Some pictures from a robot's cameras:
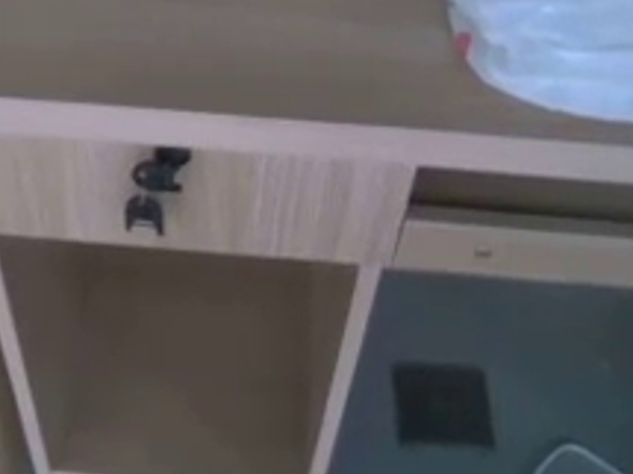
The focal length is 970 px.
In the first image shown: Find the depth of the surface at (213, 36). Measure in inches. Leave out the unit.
22.1
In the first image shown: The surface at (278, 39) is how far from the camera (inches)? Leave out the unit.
22.3
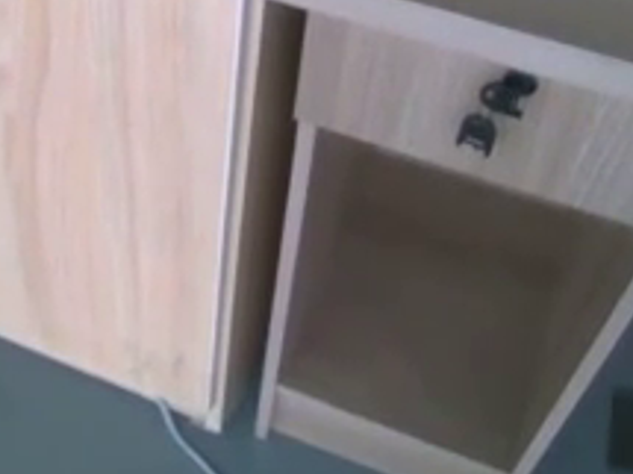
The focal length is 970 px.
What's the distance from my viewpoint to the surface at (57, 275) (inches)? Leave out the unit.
37.3
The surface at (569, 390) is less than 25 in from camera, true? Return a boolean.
false
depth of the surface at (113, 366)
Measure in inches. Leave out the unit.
41.3
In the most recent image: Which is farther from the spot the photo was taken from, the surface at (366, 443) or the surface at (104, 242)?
surface at (366, 443)
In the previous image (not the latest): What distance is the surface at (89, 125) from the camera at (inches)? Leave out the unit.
20.6
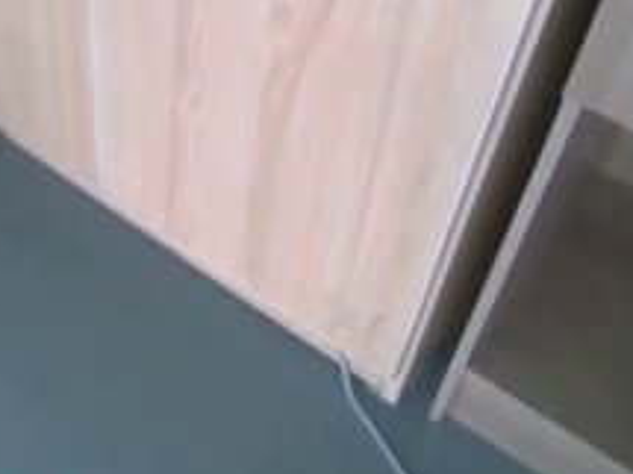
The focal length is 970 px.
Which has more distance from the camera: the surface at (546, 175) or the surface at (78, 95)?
surface at (78, 95)
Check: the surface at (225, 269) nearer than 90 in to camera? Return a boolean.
true
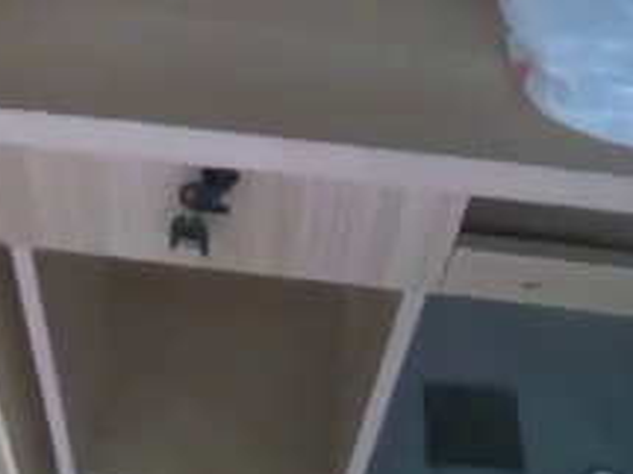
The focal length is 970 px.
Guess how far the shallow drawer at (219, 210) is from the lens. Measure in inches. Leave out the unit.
22.1
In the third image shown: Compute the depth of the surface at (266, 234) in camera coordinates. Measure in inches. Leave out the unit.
41.8
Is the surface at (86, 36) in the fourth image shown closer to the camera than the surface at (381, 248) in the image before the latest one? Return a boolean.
true
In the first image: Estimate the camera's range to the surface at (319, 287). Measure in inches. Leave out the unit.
38.1
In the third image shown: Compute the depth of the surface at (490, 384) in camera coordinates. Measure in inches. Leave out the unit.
43.3
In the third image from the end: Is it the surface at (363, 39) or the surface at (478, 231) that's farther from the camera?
surface at (478, 231)
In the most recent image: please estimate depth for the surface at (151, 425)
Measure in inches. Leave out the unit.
39.5
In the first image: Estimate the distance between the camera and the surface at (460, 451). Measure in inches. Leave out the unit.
45.6
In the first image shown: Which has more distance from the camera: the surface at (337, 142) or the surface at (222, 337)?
surface at (222, 337)
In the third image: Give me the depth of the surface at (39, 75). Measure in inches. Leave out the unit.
43.7
